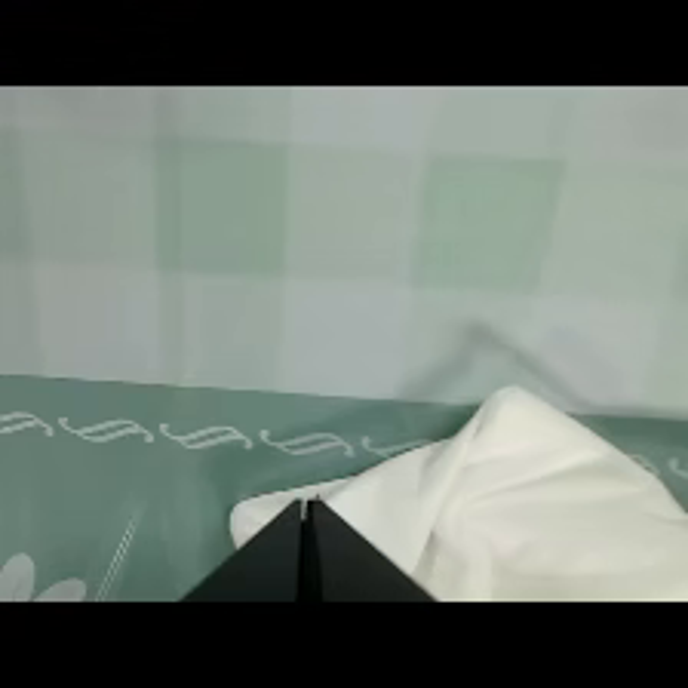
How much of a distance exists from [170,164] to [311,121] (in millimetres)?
47

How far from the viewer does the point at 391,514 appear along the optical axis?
257 millimetres

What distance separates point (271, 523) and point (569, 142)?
0.482ft

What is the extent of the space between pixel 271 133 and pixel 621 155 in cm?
10.8

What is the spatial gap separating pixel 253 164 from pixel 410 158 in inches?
1.94

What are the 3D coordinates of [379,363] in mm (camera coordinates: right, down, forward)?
(29, -7, 253)

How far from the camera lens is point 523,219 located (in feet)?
0.750

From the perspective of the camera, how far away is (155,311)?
0.247 meters

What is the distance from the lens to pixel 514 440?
0.825ft

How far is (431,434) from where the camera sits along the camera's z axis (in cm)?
26.6

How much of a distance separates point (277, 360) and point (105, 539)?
10.8 cm

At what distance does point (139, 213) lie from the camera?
23.2 cm

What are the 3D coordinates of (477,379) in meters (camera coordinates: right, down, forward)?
(0.065, -0.001, 0.254)

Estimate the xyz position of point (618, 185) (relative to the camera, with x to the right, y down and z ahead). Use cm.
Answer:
(10.1, -6.2, 22.2)

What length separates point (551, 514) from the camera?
0.261 metres

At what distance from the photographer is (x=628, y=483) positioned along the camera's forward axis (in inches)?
10.17

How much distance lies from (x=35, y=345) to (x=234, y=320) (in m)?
0.073

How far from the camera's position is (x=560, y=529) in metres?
0.261
